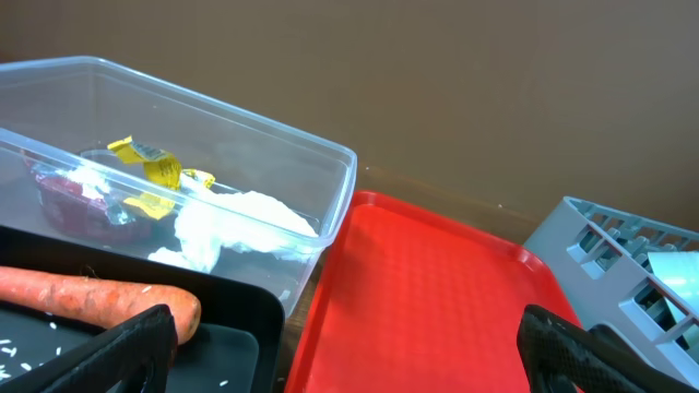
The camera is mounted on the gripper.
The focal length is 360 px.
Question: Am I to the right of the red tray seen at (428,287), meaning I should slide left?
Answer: no

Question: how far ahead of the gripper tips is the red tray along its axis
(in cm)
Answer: 23.9

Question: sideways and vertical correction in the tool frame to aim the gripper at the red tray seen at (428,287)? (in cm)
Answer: right: 8.7, then down: 19.1

